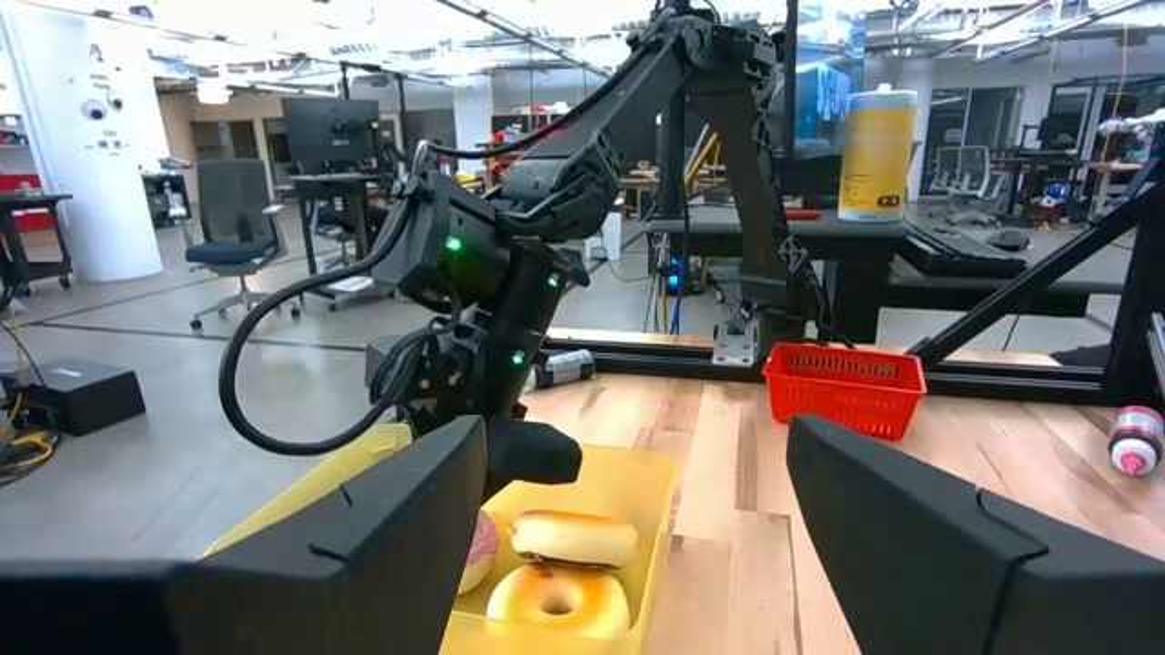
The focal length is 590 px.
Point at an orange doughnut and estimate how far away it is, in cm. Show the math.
Pixel: (568, 599)
Opposite edges: (498, 586), (629, 610)
Apparent size = √((629 − 498)² + (610 − 586)²) = 133 px
True size ≈ 7.9 cm
Depth = focal length × true size ÷ apparent size = 590 × 7.9 ÷ 133 = 35.0 cm
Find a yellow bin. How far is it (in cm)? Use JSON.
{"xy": [625, 488], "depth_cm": 44.5}
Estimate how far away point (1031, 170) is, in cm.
448.7
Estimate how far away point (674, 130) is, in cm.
109.6
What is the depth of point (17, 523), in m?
1.942
